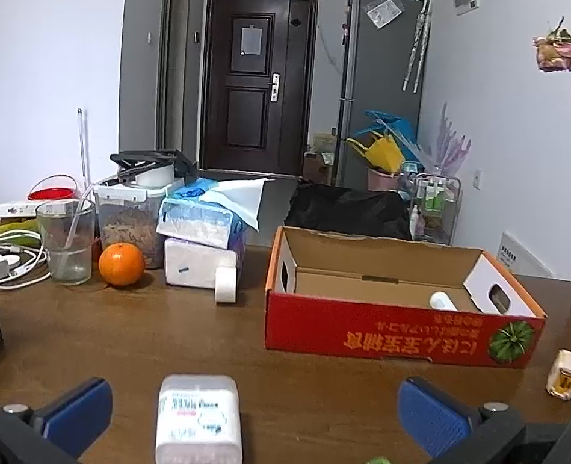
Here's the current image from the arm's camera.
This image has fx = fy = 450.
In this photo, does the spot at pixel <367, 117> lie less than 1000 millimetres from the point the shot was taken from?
No.
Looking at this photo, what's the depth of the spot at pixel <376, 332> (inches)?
The camera is 18.4 inches from the spot at pixel <376, 332>.
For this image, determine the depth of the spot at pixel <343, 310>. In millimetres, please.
That's 461 millimetres.
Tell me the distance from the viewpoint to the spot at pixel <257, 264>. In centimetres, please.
Depth: 71.0 centimetres.
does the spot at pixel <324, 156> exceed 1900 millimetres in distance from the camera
Yes.
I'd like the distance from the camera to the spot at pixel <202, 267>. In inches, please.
The spot at pixel <202, 267> sits about 23.6 inches away.
